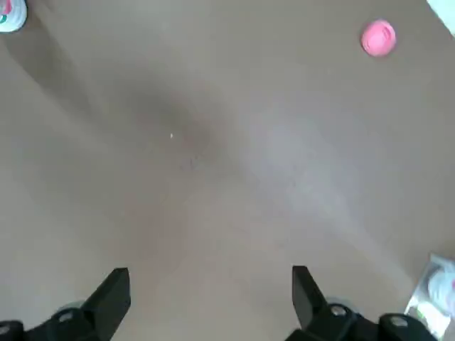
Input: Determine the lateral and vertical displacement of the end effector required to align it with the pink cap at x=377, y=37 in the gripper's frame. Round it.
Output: 22 cm to the right / 21 cm up.
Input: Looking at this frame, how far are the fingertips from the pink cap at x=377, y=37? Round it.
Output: 39 cm.
